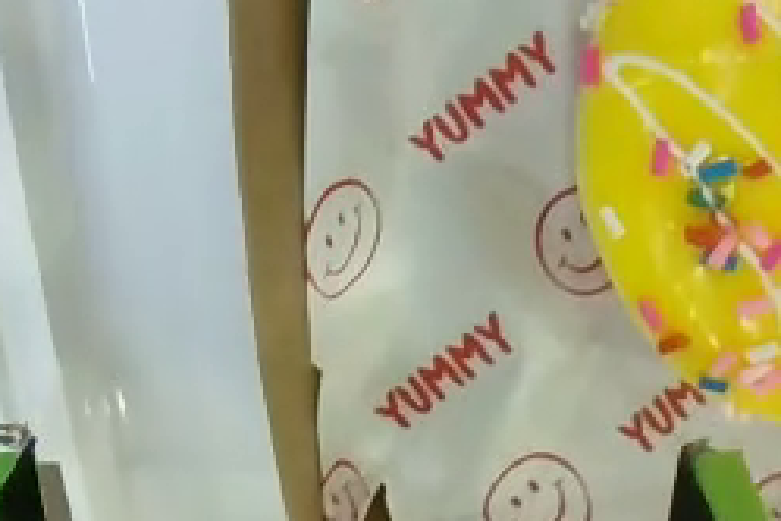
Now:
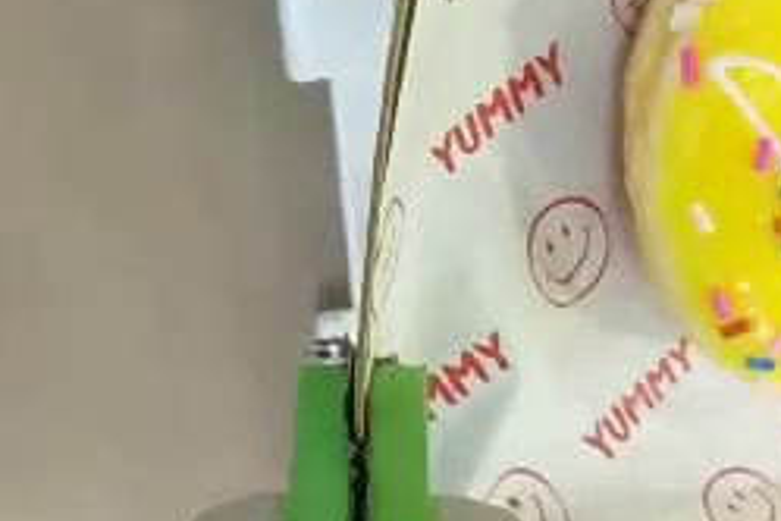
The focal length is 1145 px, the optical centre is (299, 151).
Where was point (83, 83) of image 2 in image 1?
out of view
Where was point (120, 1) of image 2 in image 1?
out of view
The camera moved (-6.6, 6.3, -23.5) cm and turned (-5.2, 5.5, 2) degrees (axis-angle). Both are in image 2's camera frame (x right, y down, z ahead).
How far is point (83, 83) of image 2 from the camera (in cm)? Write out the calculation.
In image 1: out of view, so can't triangulate
Depth by eye ~ 43.5 cm
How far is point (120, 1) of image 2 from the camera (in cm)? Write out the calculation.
In image 1: out of view, so can't triangulate
Depth by eye ~ 42.4 cm
